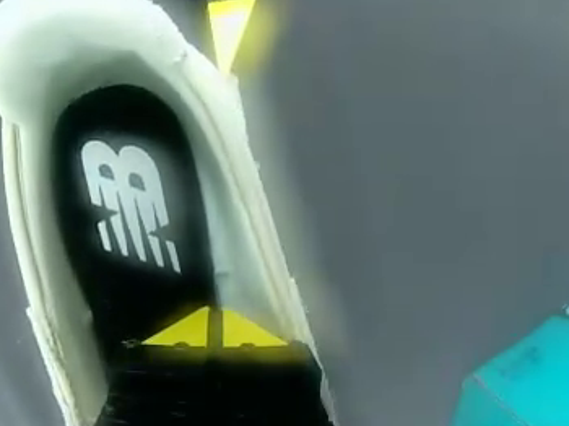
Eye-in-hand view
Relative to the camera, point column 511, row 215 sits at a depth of 21.7 cm.
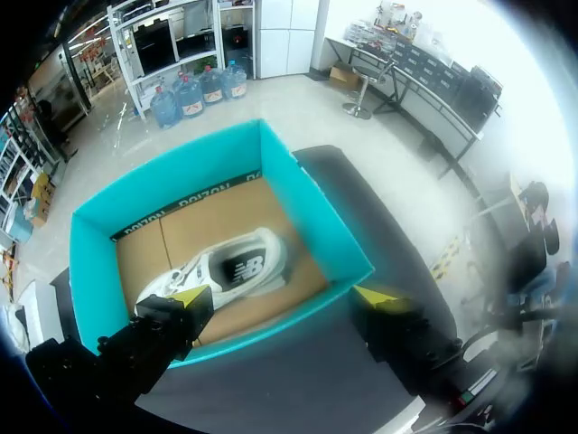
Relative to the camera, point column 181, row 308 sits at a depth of 6.7 cm.
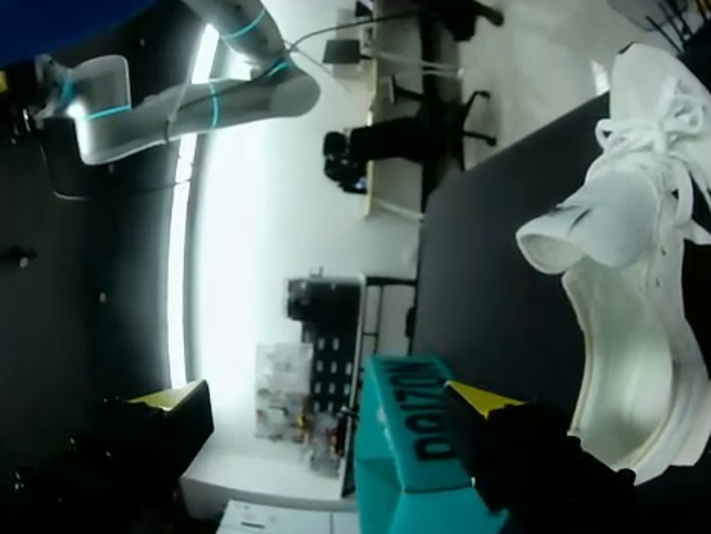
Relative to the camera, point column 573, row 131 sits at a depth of 26.8 cm.
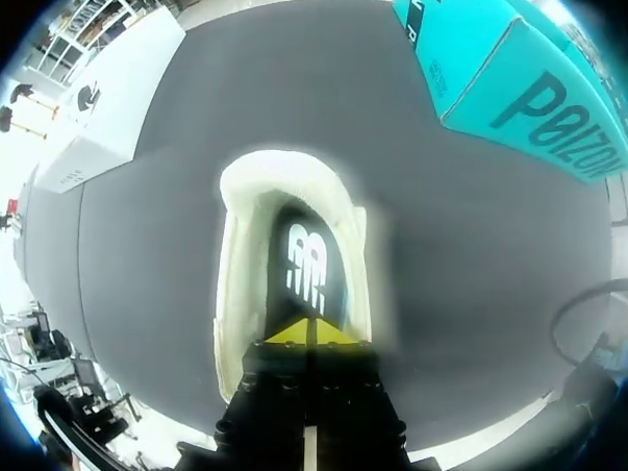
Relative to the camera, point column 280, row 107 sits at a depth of 19.7 cm.
